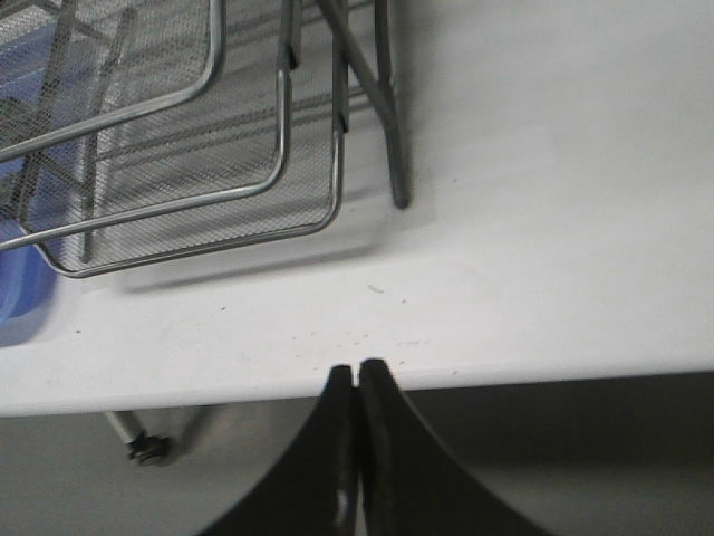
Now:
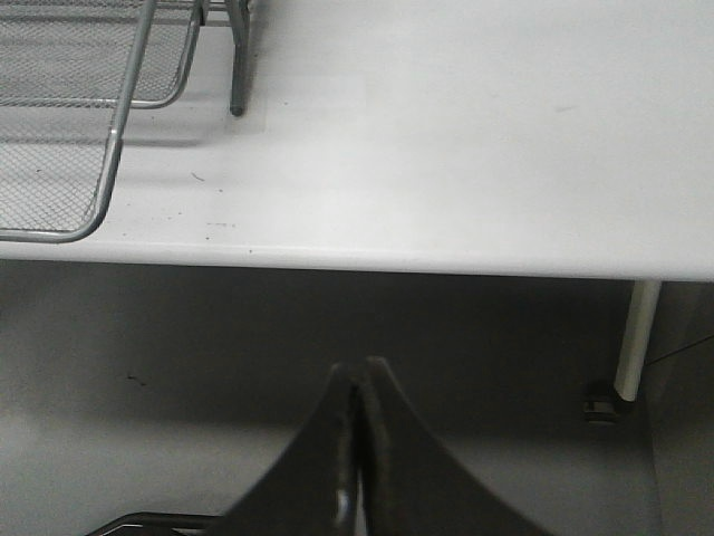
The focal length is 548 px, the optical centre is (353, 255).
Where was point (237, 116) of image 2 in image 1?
[403, 209]
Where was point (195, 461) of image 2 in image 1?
hidden
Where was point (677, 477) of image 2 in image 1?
out of view
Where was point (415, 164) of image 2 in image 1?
[642, 224]
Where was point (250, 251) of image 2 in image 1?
[452, 372]
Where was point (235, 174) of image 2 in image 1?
[416, 279]
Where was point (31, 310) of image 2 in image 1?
hidden
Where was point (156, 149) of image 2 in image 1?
[327, 264]
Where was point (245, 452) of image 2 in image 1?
hidden
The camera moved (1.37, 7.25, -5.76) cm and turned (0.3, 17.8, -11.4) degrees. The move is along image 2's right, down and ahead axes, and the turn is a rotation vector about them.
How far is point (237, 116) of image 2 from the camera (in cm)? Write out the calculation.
Match in image 1: (403, 209)
Lens distortion: small
Corrected for the turn = (403, 209) rotated by (-0.3, -17.8, 11.4) degrees = (240, 205)
Parallax in y = 205 - 116 = 89 px
Pixels from centre = 205 - 255 = -50 px
Depth = (focal length * move down - pixels from centre * move ahead) / parallax = (548 * 7.25 - (-50) * (-5.76)) / 89 = (3973 - 288) / 89 = 3685 / 89 = 41.4 cm
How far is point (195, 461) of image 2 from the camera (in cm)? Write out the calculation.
Match in image 1: hidden, so can't triangulate
Depth by eye ~ 100.1 cm
